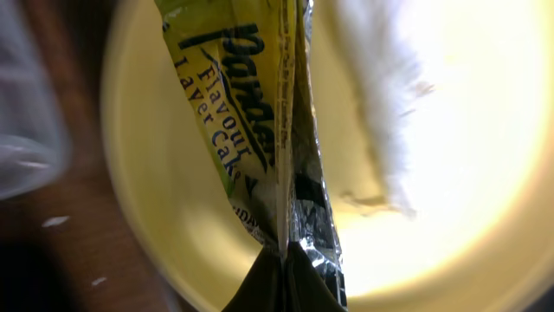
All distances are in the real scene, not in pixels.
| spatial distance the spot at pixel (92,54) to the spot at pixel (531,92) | 17.9 cm |
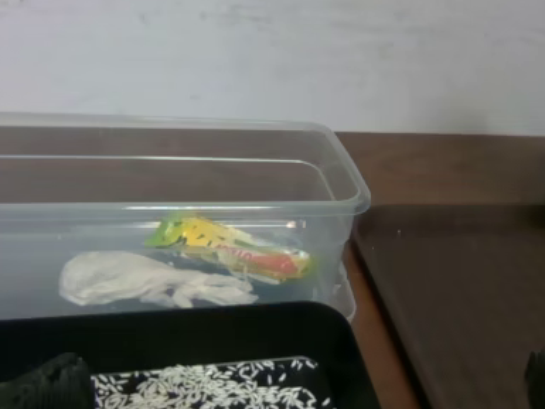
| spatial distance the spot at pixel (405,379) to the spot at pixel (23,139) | 31.8 cm |
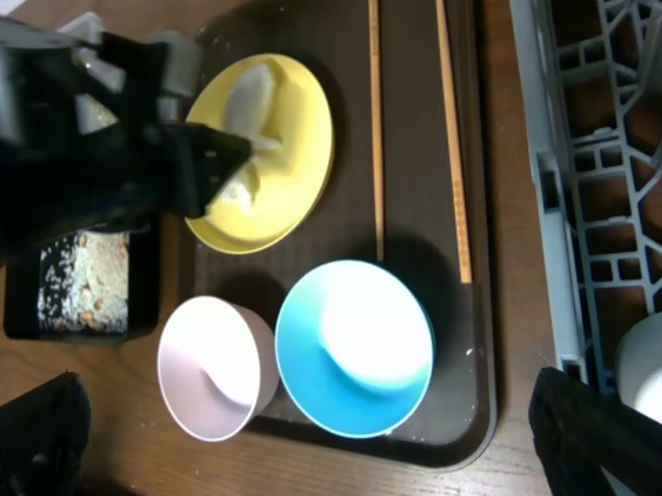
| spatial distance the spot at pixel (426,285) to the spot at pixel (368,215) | 7.2 cm |
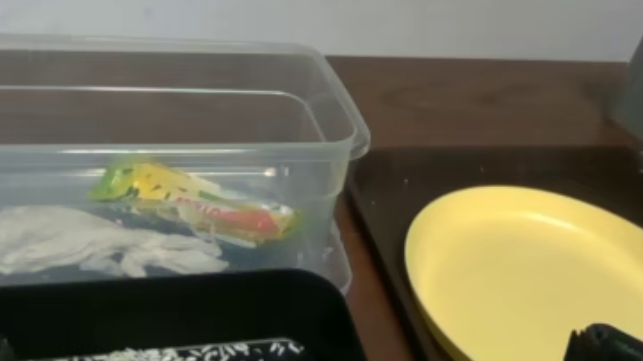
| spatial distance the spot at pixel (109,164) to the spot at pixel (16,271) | 8.9 cm |
